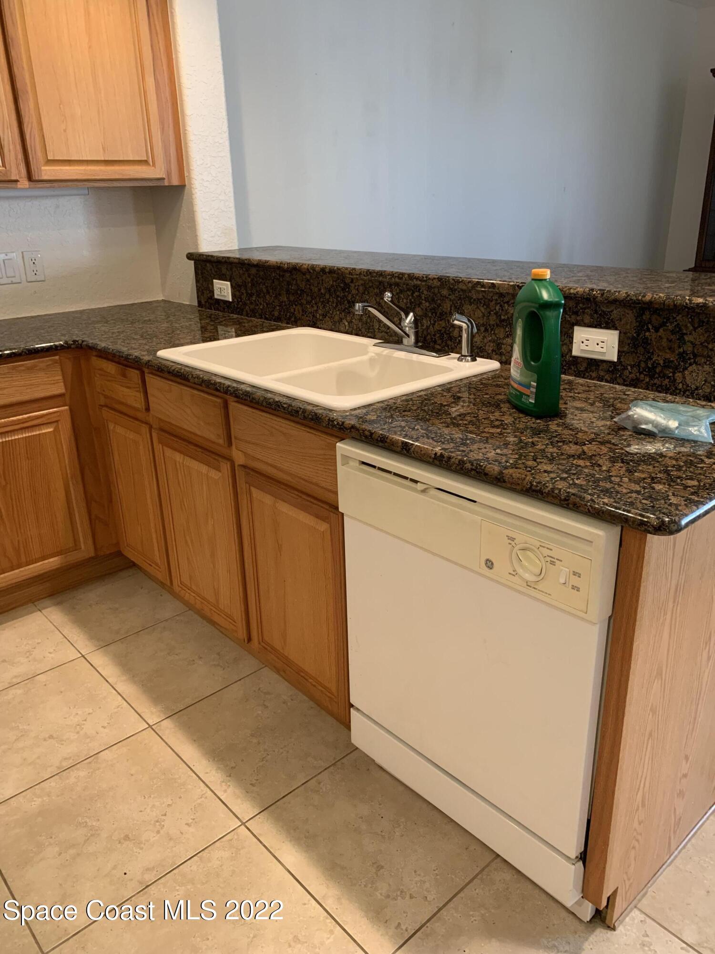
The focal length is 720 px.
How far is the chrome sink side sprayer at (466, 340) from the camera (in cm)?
181.9
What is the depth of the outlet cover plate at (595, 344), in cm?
168.6
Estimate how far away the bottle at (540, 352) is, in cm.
146.7
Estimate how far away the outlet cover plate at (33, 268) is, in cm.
283.8
